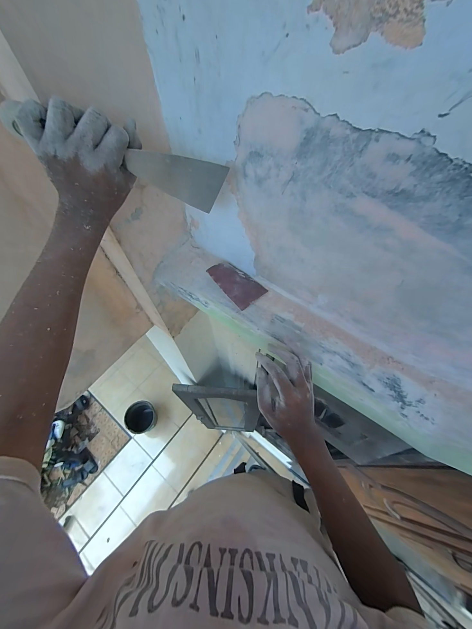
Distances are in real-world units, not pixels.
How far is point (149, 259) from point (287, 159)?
0.281 meters

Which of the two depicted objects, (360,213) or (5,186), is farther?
(5,186)

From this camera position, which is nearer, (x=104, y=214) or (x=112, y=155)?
(x=112, y=155)

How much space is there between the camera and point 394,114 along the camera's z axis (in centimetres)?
18.3

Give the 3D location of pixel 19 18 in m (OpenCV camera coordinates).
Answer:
(-0.171, -0.233, 0.185)

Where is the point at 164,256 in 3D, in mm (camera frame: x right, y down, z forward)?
(-139, -111, 455)

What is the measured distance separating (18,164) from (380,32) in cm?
37.8

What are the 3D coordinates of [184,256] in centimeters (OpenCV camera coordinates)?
(-10.5, -11.7, 47.5)

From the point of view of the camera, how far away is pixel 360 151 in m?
0.213

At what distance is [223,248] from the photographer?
0.444 meters

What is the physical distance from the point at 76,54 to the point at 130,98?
0.059 meters

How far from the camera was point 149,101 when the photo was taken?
29.3 cm

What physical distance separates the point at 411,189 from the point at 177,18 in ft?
0.900

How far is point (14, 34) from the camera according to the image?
0.614 feet

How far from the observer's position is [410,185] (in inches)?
8.15

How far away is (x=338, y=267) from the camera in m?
0.316

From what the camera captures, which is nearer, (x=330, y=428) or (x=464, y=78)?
(x=464, y=78)

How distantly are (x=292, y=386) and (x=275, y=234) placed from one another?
21.5cm

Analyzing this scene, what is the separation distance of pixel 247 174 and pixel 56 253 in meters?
0.241

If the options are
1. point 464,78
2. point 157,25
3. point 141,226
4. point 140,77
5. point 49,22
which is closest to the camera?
point 464,78

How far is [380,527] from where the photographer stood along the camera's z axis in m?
1.837

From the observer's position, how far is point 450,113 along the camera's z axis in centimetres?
16.5

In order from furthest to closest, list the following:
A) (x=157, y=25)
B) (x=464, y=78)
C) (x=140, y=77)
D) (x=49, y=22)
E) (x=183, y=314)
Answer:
1. (x=183, y=314)
2. (x=140, y=77)
3. (x=157, y=25)
4. (x=49, y=22)
5. (x=464, y=78)
